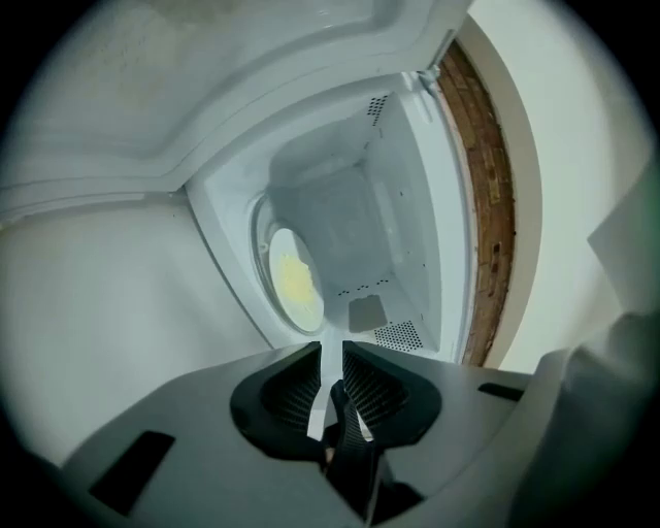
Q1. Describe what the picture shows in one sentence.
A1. A gripper with black fingers points into an open white microwave, where a pale plate with something yellow on it sits inside.

Q2. Work out how far the pale plate located at (276, 248) is from the camera's viewpoint. Reply in plain English.
A2. From the lens, the pale plate located at (276, 248) is about 7.6 inches away.

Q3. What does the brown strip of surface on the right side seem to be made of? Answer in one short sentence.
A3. It seems to be made of wood.

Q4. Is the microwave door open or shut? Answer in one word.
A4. Open

Q5. Find the depth of the spot at pixel (418, 168). Reply in plain English.
A5. The camera is separated from the spot at pixel (418, 168) by 4.2 inches.

Q6. Is the separation between the spot at pixel (382, 131) and the camera under 3 inches?
A6. no

